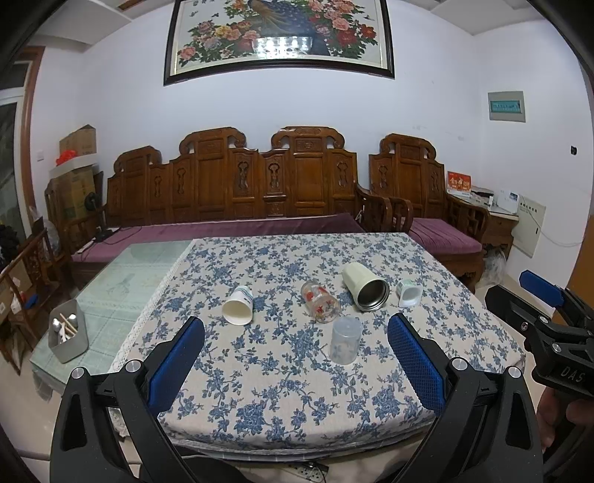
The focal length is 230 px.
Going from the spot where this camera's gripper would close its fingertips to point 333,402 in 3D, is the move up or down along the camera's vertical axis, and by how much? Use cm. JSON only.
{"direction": "down", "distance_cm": 21.9}

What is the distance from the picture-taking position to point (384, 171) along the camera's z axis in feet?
5.105

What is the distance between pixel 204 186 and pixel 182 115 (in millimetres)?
619

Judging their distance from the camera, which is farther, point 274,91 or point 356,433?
point 274,91

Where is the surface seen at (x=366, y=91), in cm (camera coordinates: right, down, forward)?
(52.9, -121.0, 134.6)

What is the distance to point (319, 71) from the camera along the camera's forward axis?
4.197 ft

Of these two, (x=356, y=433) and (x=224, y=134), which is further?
(x=224, y=134)

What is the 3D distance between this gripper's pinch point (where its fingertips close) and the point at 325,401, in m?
0.296

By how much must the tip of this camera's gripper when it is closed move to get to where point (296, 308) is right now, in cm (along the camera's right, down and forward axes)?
(-0.1, 10.4, 42.2)

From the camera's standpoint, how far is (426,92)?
132.3 cm

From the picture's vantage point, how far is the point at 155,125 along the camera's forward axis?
1.352m

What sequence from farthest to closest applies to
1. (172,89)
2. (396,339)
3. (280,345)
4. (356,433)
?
(172,89)
(280,345)
(356,433)
(396,339)

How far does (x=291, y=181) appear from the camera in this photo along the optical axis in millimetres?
1549

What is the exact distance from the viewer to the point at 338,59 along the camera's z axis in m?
1.226

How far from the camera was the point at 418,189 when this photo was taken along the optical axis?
5.197 feet

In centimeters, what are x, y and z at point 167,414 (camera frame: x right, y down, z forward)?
(-22.3, 27.9, 27.3)

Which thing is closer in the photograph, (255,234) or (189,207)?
(255,234)

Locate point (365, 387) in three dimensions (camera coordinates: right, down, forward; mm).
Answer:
(124, 242, 344)

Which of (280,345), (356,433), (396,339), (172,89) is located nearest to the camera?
(396,339)

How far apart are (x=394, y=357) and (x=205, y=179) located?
1592 millimetres

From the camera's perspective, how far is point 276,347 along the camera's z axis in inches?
17.42

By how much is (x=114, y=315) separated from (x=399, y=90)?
2157mm

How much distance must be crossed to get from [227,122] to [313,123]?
62.4 cm

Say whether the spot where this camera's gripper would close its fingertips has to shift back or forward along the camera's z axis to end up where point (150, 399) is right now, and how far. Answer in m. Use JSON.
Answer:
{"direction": "back", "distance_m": 0.076}

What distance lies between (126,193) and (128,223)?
25.8 centimetres

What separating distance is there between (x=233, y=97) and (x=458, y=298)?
69.25 inches

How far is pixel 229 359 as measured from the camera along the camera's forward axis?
0.404 metres
